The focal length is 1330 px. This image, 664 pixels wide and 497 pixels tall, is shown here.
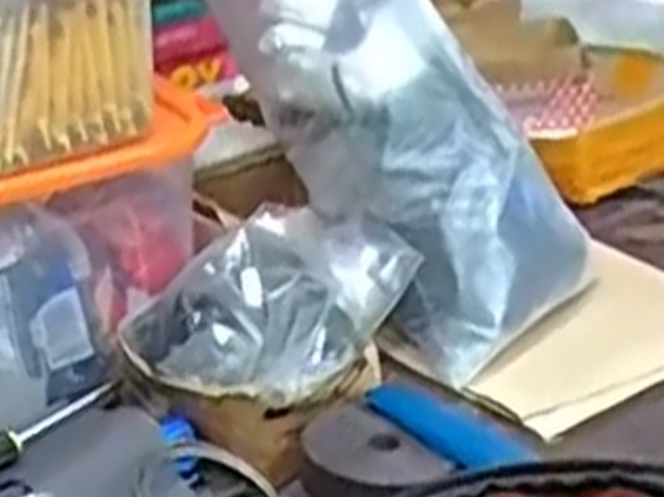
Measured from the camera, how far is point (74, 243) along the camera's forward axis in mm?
907

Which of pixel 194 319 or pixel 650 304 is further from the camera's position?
pixel 650 304

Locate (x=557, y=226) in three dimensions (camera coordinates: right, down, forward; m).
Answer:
(0.158, -0.016, 0.953)

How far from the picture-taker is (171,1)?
1.128 meters

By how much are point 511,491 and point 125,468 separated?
0.885ft

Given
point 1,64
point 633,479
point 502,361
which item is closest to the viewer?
point 633,479

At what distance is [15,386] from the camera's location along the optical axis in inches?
35.29

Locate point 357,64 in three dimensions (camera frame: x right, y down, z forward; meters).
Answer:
(0.018, -0.134, 0.971)

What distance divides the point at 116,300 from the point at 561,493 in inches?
15.25

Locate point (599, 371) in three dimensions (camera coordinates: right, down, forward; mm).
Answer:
(183, 85, 932)

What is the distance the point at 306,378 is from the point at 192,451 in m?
0.093

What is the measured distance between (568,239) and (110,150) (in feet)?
1.078

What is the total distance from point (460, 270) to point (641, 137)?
33.5 centimetres

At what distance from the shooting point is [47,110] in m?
0.854

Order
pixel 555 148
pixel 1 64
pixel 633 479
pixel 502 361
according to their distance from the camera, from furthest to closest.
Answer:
pixel 555 148, pixel 502 361, pixel 1 64, pixel 633 479

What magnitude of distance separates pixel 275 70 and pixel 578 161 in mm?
300

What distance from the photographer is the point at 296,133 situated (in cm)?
101.1

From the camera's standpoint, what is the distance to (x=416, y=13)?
1000mm

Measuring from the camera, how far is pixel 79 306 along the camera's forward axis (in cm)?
92.9

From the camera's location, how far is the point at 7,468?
82.4 centimetres

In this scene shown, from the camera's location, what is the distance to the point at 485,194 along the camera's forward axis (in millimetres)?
940

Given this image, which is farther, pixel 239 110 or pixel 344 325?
pixel 239 110
